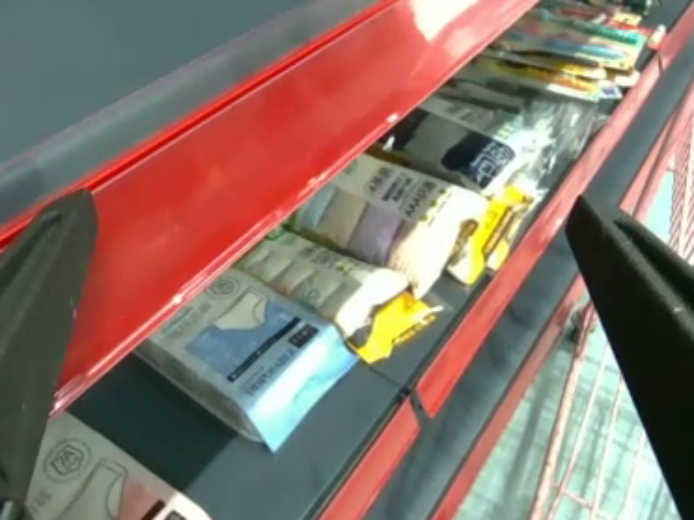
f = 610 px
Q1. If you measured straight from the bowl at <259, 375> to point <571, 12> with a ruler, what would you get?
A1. not found

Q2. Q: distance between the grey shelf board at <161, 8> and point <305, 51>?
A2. 5.2cm

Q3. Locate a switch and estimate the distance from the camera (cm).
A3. can't see any switch

